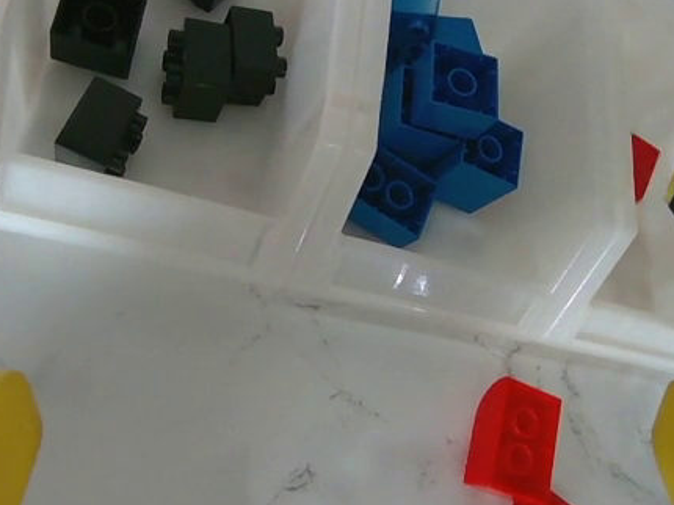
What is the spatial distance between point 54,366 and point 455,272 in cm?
15.9

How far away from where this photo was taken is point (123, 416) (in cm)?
23.3

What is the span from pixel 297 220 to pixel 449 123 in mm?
83

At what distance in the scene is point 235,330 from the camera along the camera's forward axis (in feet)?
0.847

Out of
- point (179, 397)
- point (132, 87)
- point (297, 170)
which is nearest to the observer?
point (297, 170)

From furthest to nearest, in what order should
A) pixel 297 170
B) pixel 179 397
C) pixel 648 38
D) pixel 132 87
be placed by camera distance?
pixel 648 38 → pixel 132 87 → pixel 179 397 → pixel 297 170

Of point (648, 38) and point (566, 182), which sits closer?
point (566, 182)

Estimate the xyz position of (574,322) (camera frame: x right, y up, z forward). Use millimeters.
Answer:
(107, -31, 276)

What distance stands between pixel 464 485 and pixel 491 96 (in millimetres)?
172

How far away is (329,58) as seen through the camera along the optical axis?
0.716 ft

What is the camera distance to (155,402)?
0.239 m

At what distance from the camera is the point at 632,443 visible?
325mm

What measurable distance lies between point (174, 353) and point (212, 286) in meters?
0.031

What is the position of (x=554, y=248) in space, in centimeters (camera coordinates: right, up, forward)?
(9.5, 0.2, 26.7)

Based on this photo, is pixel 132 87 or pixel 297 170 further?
pixel 132 87

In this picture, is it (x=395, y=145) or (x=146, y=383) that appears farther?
(x=395, y=145)

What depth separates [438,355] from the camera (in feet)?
0.962

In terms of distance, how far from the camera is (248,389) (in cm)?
25.4

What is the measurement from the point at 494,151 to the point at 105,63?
0.577ft

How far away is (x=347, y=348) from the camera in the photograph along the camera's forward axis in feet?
0.906

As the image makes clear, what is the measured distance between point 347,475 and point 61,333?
0.419 ft

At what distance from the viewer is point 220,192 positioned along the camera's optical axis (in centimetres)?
26.8

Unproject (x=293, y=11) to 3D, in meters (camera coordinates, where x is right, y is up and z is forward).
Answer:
(-0.021, 0.119, 0.296)
